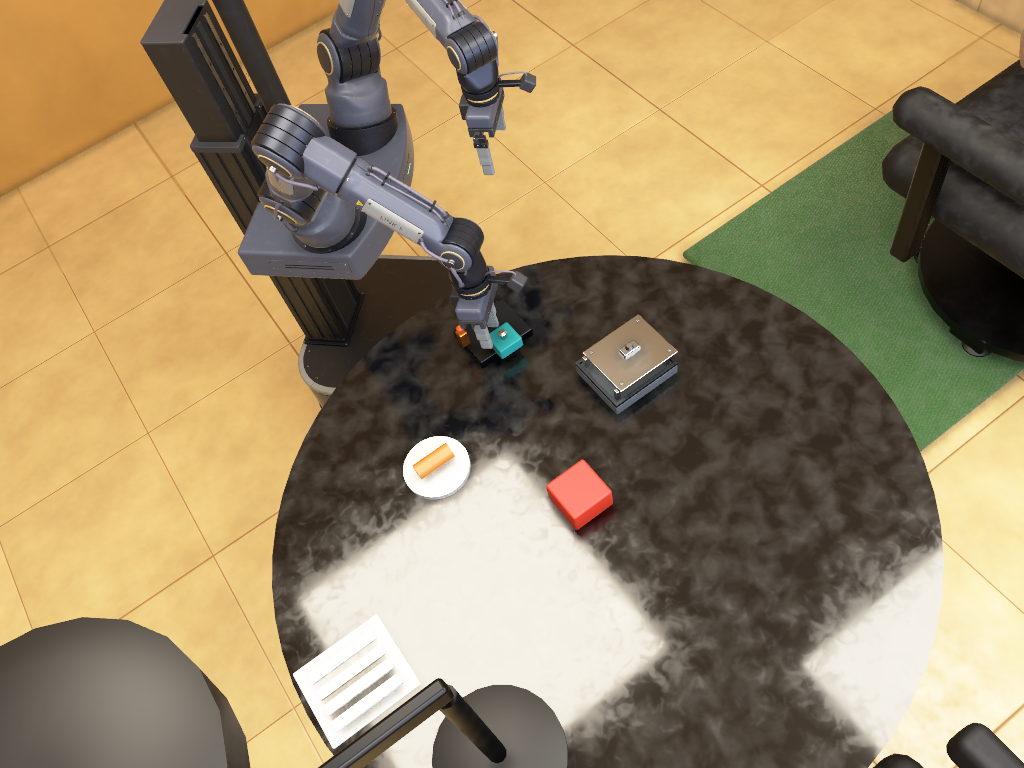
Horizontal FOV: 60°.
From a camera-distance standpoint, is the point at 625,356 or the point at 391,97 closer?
the point at 625,356

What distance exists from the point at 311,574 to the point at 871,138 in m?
2.284

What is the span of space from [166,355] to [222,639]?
993 millimetres

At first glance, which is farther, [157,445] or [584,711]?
[157,445]

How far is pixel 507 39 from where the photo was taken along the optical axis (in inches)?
134.40

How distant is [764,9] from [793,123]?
2.018ft

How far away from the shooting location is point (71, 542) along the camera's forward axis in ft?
8.247

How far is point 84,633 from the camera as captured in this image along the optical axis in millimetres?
691

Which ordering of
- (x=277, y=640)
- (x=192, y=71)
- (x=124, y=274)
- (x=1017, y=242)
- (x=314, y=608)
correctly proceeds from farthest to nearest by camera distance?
(x=124, y=274) > (x=277, y=640) > (x=1017, y=242) > (x=192, y=71) > (x=314, y=608)

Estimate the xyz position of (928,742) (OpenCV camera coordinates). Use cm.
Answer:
(90.2, 77.7, 191.4)

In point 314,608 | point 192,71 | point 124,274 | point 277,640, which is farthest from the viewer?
point 124,274

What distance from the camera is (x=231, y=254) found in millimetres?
3025

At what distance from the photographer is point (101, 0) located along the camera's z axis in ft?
10.257

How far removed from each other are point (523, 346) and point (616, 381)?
0.731 feet

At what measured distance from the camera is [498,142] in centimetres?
311.6

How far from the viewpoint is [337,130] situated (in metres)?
1.958

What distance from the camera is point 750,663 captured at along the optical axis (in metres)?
1.310

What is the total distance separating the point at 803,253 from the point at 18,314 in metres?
2.595

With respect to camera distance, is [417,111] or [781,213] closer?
[781,213]

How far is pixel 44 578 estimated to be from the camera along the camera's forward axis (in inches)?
97.05

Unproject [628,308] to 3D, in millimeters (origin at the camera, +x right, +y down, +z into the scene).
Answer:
(222, -144, 1686)

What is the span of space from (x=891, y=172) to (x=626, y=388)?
1.099m

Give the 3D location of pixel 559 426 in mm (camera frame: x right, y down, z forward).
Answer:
(85, 76, 1573)
